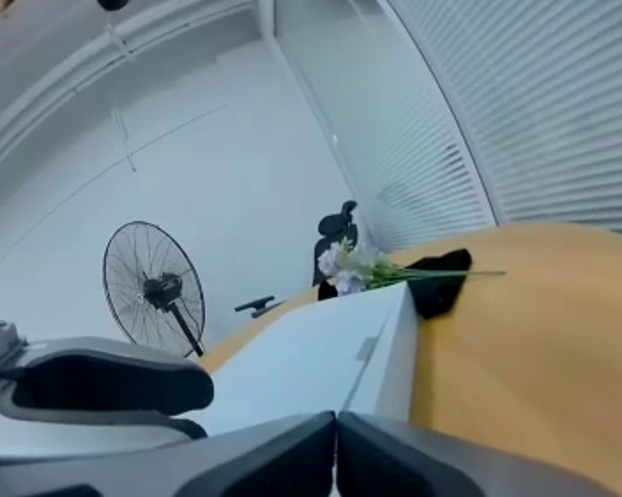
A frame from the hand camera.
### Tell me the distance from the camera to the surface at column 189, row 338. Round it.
1.4 m

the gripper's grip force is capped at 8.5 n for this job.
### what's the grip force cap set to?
8.5 n

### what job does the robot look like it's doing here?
it seems to be handling the flowers or the white box on the table, though the exact task isn't clear.

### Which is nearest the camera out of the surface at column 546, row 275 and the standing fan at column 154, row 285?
the surface at column 546, row 275

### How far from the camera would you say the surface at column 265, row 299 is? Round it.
1.6 m

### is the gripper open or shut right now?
it looks closed, with the two dark tips meeting at the bottom of the view.

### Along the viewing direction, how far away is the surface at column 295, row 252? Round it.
1.8 m

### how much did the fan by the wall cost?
can't tell from the photo

